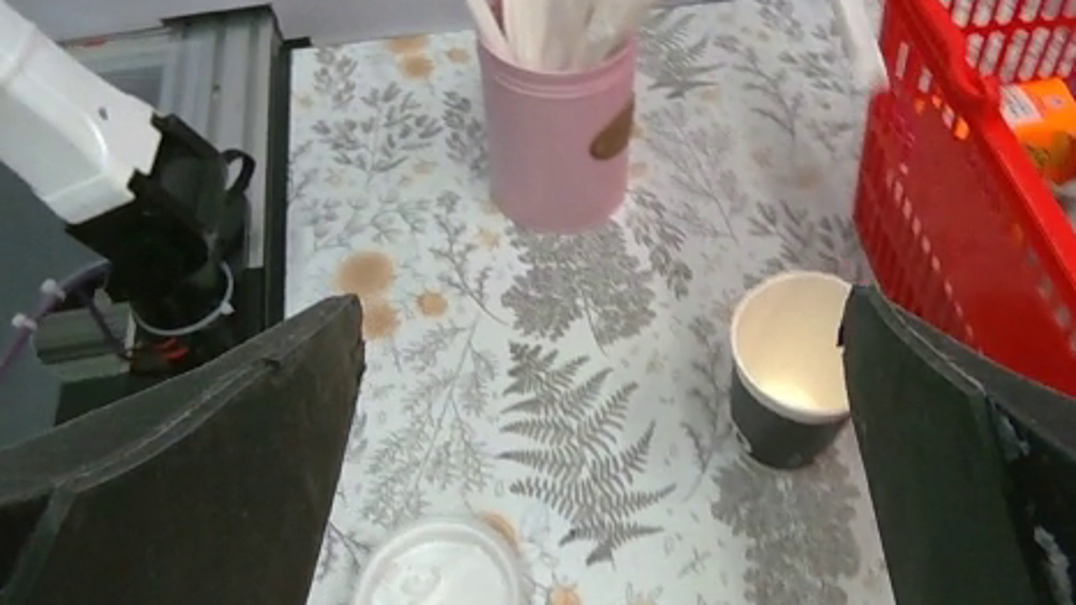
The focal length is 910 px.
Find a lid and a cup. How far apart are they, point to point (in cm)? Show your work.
Lid: at (437, 601), depth: about 49.1 cm
Cup: at (786, 400), depth: about 46.2 cm
Gap in the image plane: about 21.7 cm
Depth gap = 49.1 - 46.2 = 2.9 cm
Straight-line distance = sqrt(gap in the image plane^2 + depth gap^2) = sqrt(21.7^2 + 2.9^2) = 21.9 cm
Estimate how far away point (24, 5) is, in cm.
76.8
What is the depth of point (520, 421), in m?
0.574
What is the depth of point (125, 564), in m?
0.077
